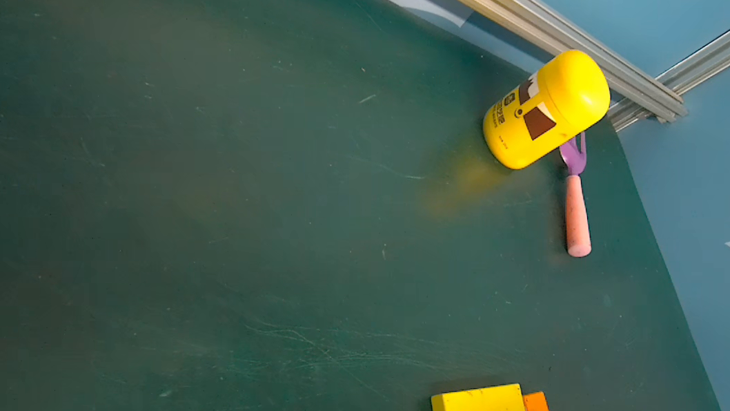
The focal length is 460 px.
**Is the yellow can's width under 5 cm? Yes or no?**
No

